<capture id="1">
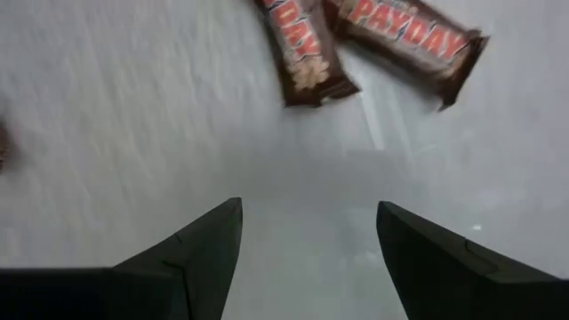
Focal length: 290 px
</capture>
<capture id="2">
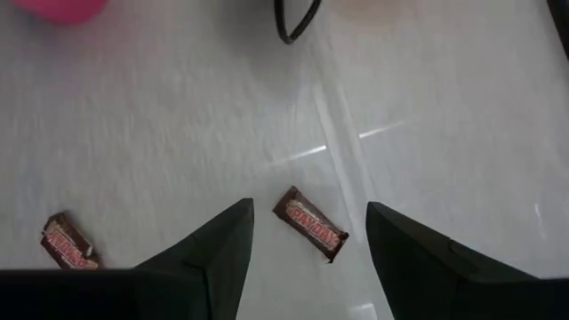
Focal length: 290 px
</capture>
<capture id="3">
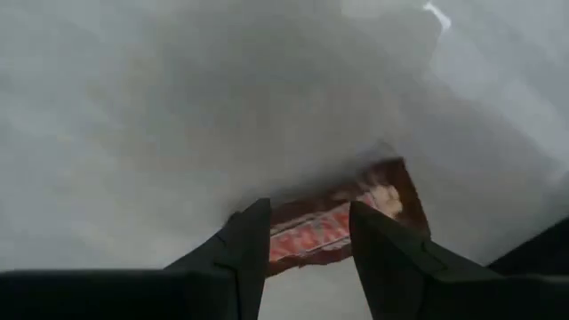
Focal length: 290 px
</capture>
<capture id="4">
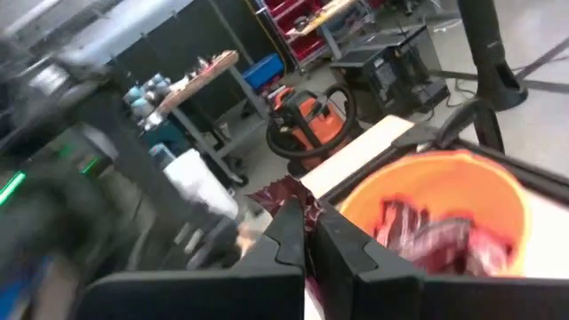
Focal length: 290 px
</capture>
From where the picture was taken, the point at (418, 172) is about 0.29 meters away.
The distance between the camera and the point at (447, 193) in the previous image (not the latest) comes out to 0.15 meters.
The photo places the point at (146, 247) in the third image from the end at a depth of 0.33 meters.
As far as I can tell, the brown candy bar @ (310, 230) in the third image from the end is 0.31 meters from the camera.
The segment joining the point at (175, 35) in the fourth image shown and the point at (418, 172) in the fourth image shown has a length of 4.02 meters.
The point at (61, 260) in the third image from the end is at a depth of 0.30 meters.
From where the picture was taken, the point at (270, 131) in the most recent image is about 2.03 meters away.
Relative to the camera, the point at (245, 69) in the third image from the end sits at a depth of 0.34 meters.
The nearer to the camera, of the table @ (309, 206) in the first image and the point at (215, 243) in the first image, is the point at (215, 243) in the first image.
